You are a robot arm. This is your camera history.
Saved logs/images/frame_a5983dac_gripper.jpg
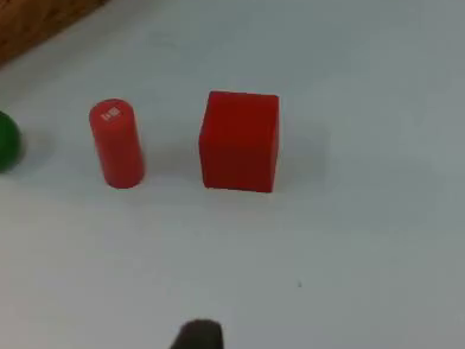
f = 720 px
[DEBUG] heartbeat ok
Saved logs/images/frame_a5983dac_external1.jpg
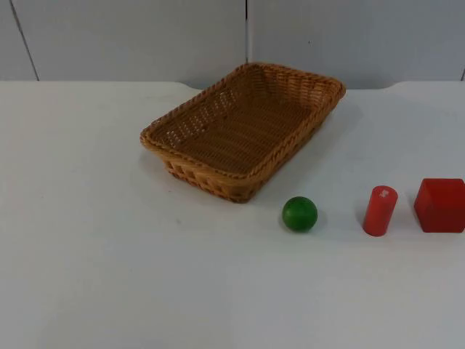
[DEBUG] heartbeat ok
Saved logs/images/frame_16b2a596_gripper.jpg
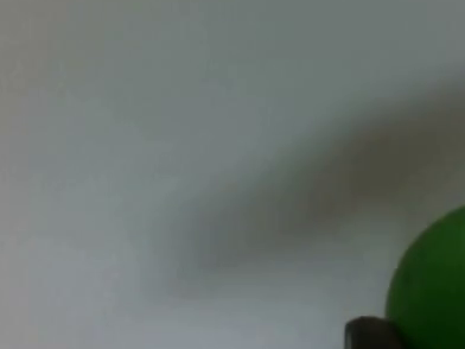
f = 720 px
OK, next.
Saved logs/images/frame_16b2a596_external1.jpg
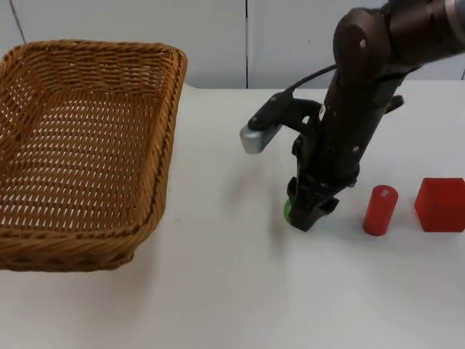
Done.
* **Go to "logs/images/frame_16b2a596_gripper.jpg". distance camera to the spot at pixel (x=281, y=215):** 14.0 centimetres.
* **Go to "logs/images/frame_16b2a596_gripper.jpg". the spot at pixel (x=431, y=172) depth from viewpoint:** 13.8 centimetres.
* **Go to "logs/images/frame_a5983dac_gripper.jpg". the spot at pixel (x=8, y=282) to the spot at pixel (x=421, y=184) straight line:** 27.7 centimetres.
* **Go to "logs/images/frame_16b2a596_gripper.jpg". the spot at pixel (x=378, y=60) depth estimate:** 13.5 centimetres.
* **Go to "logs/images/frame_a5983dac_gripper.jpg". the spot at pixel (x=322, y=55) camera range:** 58.3 centimetres.
